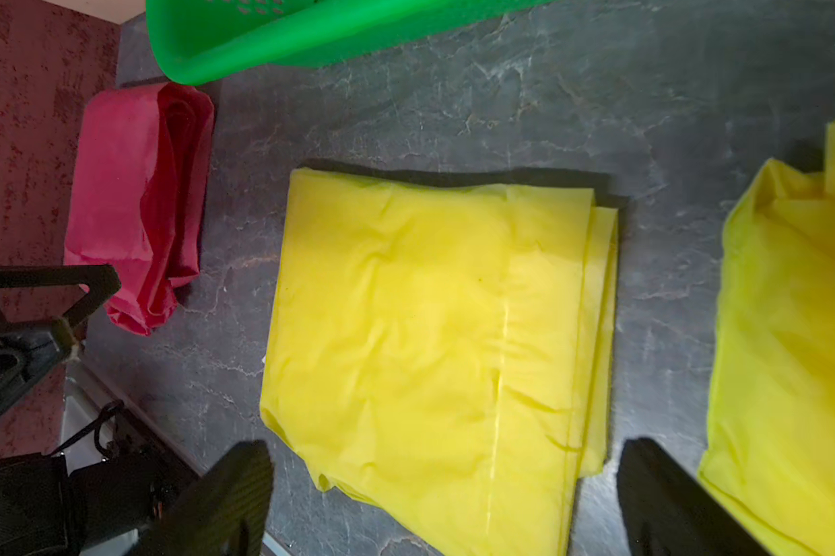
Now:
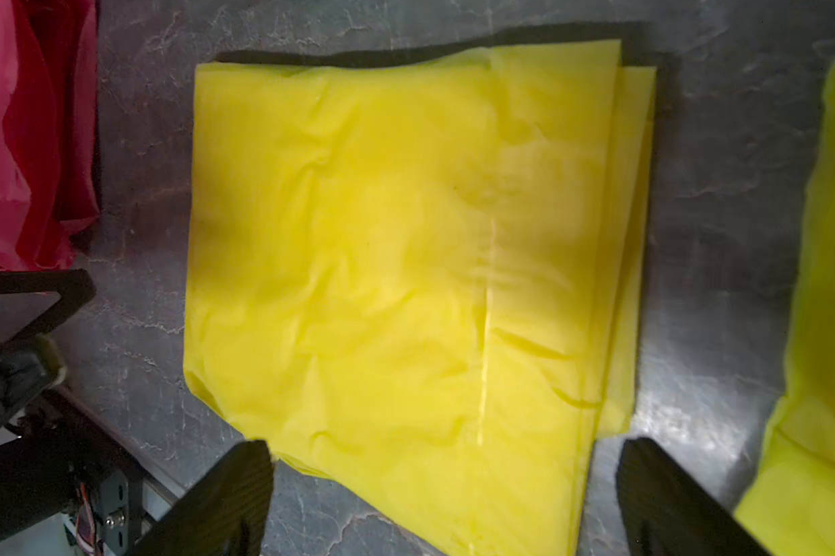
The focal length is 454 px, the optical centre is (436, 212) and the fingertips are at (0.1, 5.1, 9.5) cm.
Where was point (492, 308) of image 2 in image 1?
[504, 371]
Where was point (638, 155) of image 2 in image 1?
[604, 268]
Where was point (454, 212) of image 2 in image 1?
[478, 297]
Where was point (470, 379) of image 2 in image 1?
[486, 425]
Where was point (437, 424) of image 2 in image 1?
[460, 460]
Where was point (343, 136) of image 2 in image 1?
[401, 234]
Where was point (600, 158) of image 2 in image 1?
[579, 268]
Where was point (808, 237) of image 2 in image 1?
[719, 335]
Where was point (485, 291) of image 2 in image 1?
[499, 358]
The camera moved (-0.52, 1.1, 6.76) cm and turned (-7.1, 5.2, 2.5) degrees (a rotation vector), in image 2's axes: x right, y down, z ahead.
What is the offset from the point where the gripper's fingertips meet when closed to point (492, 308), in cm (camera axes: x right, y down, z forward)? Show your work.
In image 1: (504, 371)
Lens distortion: small
Corrected for the turn = (504, 371) rotated by (7.1, -5.2, -2.5) degrees = (466, 307)
Shift in x = 466 - 492 = -26 px
Pixels from centre = 466 - 436 = 30 px
Depth = (focal length · move right - pixels from centre · move ahead) / shift = (454 · (-0.52) - 30 · 6.76) / (-26) = (-236.08 - 202.8) / (-26) = -438.88 / (-26) = 16.9 cm
Right of the camera ≈ 2.1 cm
Down from the camera ≈ 3.3 cm
Offset = (right, down, depth) - fingertips = (2.1, 3.3, 16.9) - (0.1, 5.1, 9.5) = (2.0, -1.8, 7.4) cm
Is that point where the fingertips would close? no
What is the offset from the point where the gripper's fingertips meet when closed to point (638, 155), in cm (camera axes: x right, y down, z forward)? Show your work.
In image 1: (604, 268)
Lens distortion: small
Corrected for the turn = (604, 268) rotated by (7.1, -5.2, -2.5) degrees = (559, 204)
Shift in x = 559 - 638 = -79 px
Pixels from centre = 559 - 436 = 123 px
Depth = (focal length · move right - pixels from centre · move ahead) / shift = (454 · (-0.52) - 123 · 6.76) / (-79) = (-236.08 - 831.48) / (-79) = -1067.56 / (-79) = 13.5 cm
Right of the camera = (x - centre x) · depth / focal length = (638 - 436) · 13.5 / 454 = 6.0 cm
Down from the camera = (y - centre y) · depth / focal length = (155 - 212) · 13.5 / 454 = -1.7 cm
Offset = (right, down, depth) - fingertips = (6.0, -1.7, 13.5) - (0.1, 5.1, 9.5) = (5.9, -6.8, 4.0) cm
Is that point where the fingertips would close? no
